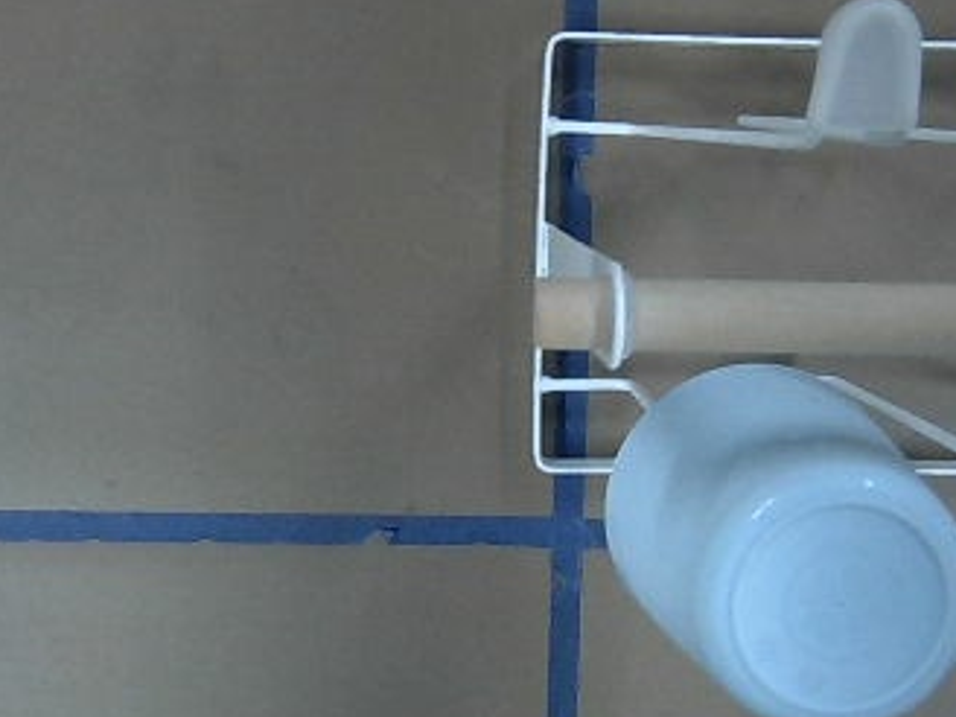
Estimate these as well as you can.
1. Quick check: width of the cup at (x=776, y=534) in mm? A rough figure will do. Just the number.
60
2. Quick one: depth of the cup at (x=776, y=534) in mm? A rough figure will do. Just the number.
270
